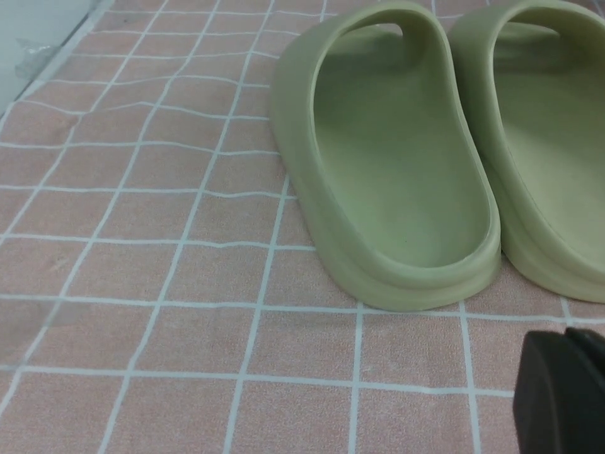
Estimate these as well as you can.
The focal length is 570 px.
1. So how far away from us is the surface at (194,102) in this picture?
~0.408 metres
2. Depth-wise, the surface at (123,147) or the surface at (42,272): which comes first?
the surface at (42,272)
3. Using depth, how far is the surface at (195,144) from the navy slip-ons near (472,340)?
I can't see the navy slip-ons here.
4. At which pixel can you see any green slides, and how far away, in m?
(412,157), 0.319 metres
